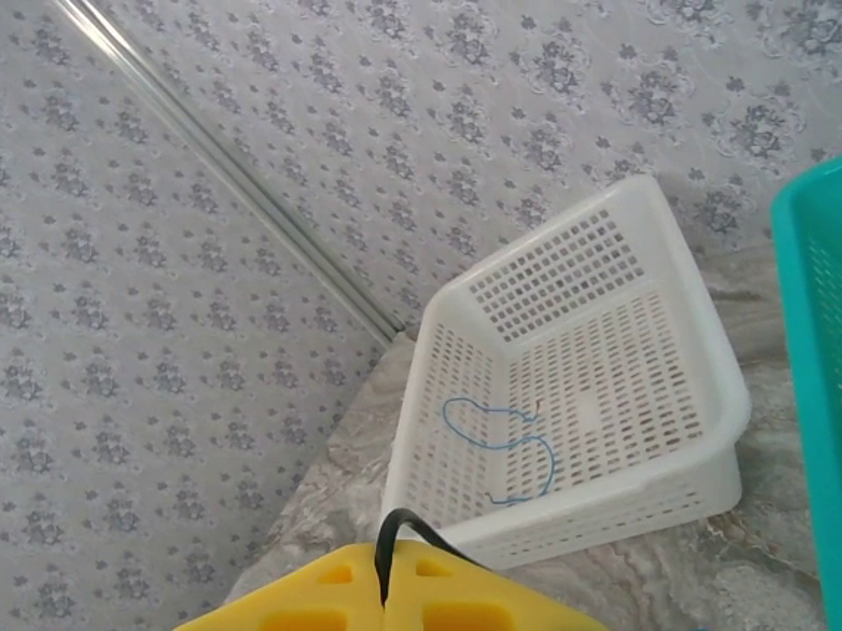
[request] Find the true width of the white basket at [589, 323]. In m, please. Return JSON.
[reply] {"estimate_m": 0.264}
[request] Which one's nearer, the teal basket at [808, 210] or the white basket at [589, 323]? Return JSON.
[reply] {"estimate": "teal basket"}
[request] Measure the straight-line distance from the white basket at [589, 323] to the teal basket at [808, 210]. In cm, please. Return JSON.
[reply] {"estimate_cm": 24.3}
